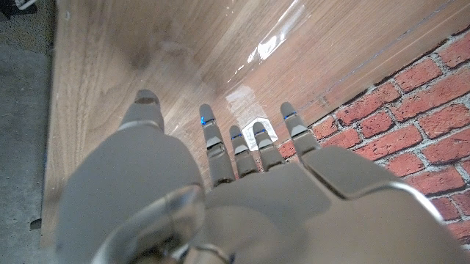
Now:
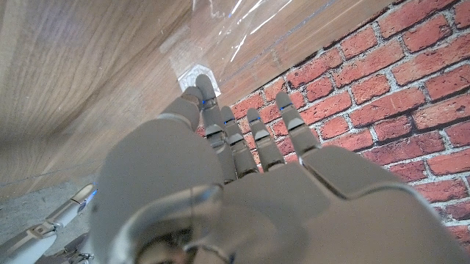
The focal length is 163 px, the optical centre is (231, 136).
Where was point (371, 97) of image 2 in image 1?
[449, 130]
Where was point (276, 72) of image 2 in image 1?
[324, 112]
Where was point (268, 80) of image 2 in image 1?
[316, 119]
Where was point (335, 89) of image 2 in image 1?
[397, 123]
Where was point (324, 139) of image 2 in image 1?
hidden
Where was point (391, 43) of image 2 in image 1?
[461, 71]
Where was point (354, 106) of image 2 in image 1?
[426, 141]
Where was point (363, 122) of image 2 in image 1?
[444, 158]
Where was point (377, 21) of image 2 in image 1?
[436, 53]
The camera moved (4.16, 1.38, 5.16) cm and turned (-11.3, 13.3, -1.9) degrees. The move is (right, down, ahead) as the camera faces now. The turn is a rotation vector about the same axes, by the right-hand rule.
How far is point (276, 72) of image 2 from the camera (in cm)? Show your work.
Same point in image 1: (324, 112)
Lens distortion: small, but non-square pixels can throw off triangulation
Depth: about 59.1 cm
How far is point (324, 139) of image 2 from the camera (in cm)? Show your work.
Same point in image 1: hidden, so can't triangulate
Depth: about 59.8 cm
